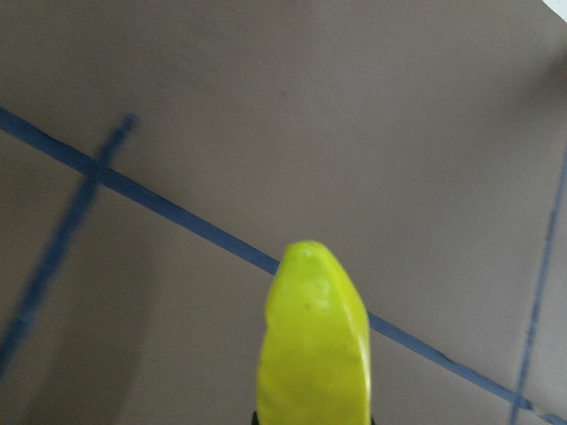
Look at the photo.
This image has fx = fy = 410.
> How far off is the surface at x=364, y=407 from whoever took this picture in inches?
4.7 inches
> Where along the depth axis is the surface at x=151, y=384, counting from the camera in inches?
9.3 inches
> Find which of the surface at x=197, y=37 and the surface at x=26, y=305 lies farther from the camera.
the surface at x=197, y=37
